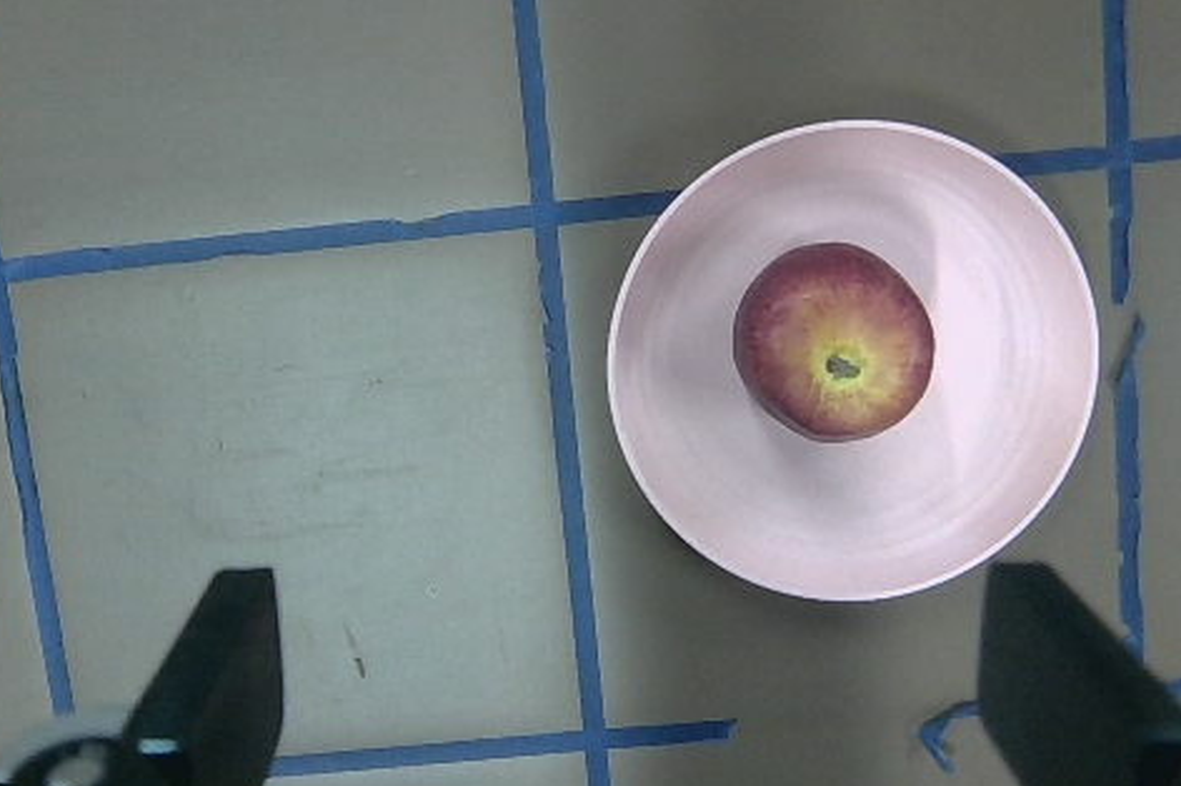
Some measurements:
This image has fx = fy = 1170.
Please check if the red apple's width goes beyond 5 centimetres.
Yes.
